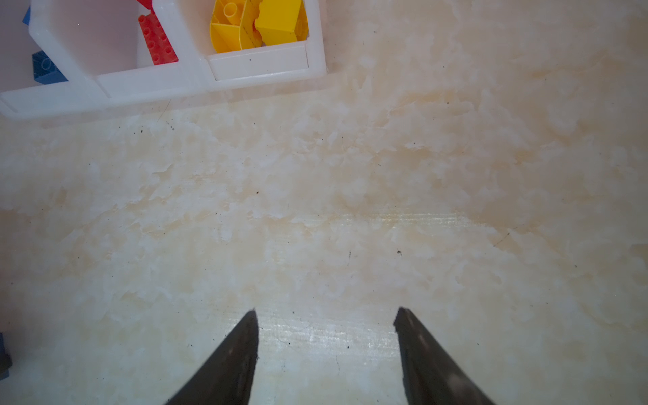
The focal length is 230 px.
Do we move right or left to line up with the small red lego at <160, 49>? Left.
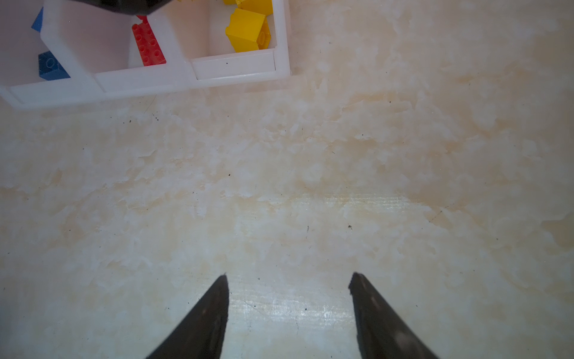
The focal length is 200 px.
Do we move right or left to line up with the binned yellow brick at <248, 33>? Left.
